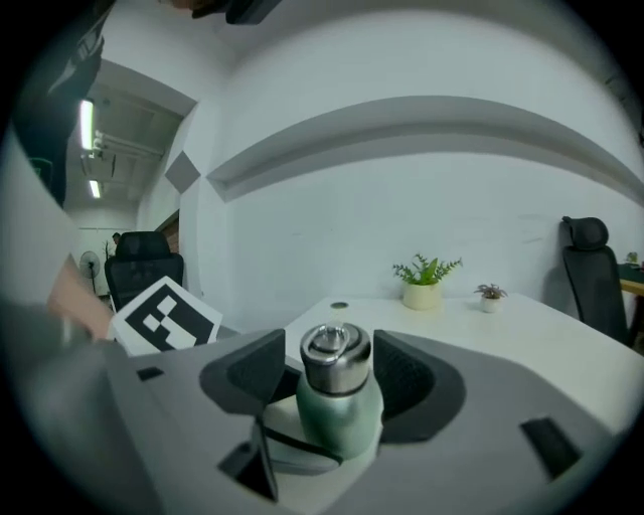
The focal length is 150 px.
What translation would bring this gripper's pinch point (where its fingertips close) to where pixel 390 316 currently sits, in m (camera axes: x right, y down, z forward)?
(0.196, 0.128, 0.302)

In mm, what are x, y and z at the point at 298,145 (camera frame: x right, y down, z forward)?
(-134, -524, 628)

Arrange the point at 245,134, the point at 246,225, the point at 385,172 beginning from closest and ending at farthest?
the point at 385,172, the point at 245,134, the point at 246,225

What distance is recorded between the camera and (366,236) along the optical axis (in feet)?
1.898

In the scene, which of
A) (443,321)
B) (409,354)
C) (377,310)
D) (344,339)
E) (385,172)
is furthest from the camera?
(385,172)

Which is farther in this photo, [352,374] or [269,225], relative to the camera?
[269,225]

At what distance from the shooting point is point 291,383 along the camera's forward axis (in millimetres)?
145

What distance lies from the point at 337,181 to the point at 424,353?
0.652 metres

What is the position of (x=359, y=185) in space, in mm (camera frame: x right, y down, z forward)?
(134, -279, 573)

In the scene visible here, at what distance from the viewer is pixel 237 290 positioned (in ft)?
2.879

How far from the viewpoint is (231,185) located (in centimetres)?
85.0

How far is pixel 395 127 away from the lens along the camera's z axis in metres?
0.495

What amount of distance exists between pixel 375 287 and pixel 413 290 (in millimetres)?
162

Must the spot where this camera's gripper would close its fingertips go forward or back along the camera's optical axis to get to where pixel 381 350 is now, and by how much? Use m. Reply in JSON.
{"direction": "back", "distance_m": 0.018}

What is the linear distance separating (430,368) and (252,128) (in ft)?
3.126

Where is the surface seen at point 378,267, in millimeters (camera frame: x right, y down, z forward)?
(204, 48, 570)

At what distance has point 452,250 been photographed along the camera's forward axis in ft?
1.530

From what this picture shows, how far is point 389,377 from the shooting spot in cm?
7.6

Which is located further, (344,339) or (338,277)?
(338,277)

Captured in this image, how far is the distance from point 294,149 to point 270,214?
1.154 ft

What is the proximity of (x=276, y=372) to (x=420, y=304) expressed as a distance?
0.468 metres

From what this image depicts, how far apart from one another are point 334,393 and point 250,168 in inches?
40.06

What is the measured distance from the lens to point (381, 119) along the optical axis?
46.3 centimetres

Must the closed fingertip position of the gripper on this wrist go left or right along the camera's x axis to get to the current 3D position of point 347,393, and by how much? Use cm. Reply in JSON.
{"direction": "right", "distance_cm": 2.1}

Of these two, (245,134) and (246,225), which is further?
(246,225)

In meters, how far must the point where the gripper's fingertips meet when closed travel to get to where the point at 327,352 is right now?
0.028

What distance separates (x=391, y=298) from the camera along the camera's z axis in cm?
55.3
